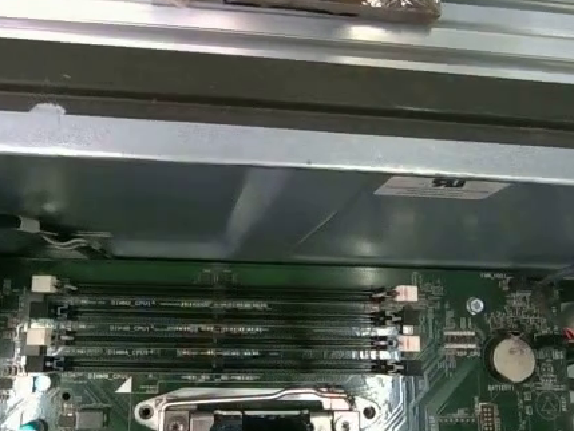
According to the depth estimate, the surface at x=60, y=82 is 81 mm from the camera.
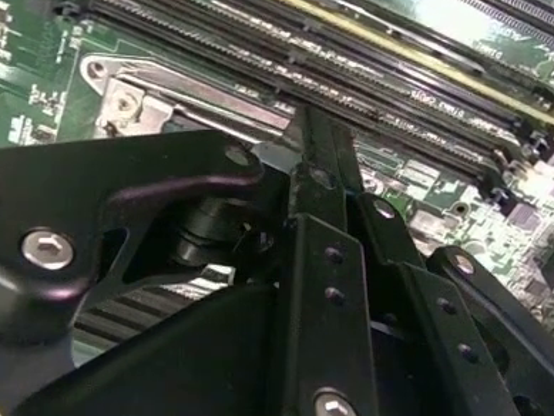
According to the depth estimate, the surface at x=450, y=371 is 81 mm from the camera.
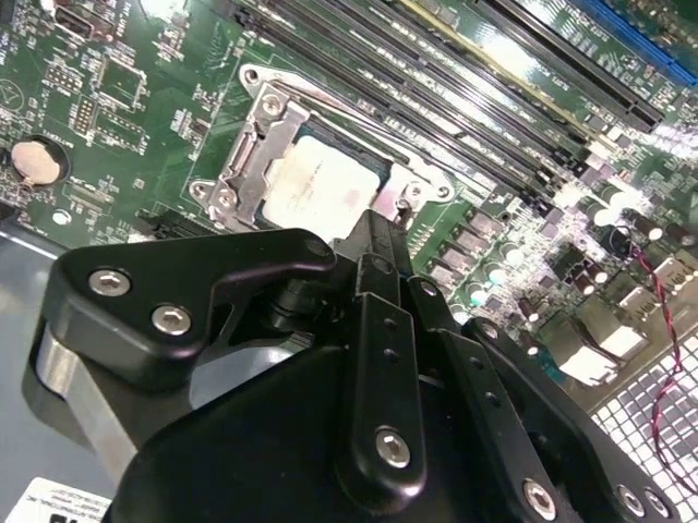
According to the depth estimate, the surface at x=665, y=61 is 164 mm from the camera.
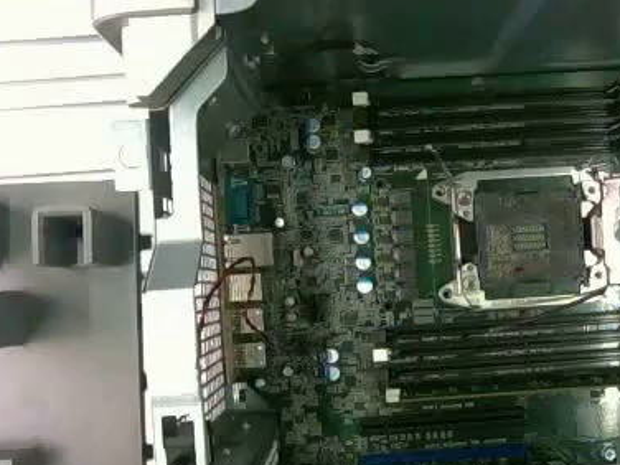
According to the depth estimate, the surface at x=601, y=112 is 352 mm from the camera.
